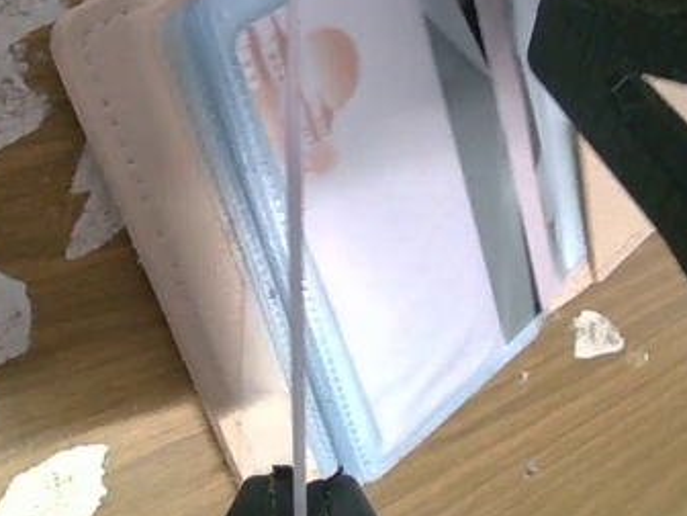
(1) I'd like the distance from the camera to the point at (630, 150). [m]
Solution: around 0.113 metres
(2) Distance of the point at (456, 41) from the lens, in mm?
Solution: around 139 millimetres
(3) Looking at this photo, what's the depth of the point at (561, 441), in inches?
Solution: around 8.6 inches
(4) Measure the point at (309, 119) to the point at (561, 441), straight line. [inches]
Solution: around 5.3 inches
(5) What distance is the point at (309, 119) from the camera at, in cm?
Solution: around 12.2 centimetres
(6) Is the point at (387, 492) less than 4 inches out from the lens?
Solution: no
